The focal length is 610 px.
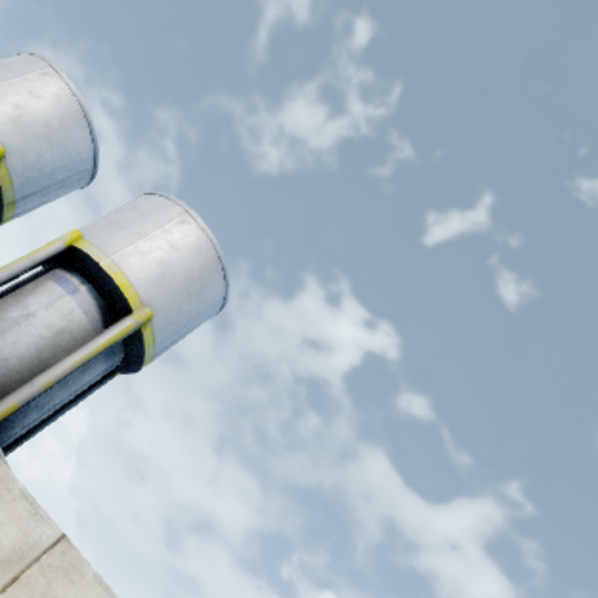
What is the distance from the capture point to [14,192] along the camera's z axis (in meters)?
16.2

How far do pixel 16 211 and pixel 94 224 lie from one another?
2785 millimetres

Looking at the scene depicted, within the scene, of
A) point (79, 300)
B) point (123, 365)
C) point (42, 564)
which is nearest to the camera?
point (42, 564)

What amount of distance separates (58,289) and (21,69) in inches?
264

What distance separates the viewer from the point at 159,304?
15339 mm

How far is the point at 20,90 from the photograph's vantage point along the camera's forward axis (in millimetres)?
16115

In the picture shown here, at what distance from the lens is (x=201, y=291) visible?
1645 cm

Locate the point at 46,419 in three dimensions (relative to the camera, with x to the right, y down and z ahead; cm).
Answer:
(-672, 316, 1556)

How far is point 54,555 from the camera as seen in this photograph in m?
6.15

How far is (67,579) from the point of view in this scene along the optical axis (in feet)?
20.0

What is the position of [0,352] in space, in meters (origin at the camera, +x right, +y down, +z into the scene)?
(-6.61, 1.17, 12.97)

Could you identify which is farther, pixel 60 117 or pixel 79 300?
pixel 60 117

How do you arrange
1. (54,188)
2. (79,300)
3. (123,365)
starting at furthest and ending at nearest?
(54,188)
(123,365)
(79,300)

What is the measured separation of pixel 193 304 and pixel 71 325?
11.2 feet

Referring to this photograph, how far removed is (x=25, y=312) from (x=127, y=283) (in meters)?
2.42

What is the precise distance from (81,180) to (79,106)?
7.27ft

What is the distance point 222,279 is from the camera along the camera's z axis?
17.0 m

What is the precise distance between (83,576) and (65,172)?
540 inches

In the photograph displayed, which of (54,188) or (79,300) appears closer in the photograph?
(79,300)

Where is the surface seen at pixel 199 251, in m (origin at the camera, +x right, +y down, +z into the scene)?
(-2.78, -1.27, 16.34)

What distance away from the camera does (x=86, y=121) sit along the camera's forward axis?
17.3 metres

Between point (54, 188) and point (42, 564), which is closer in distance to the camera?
point (42, 564)

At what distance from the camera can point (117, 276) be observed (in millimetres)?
14672
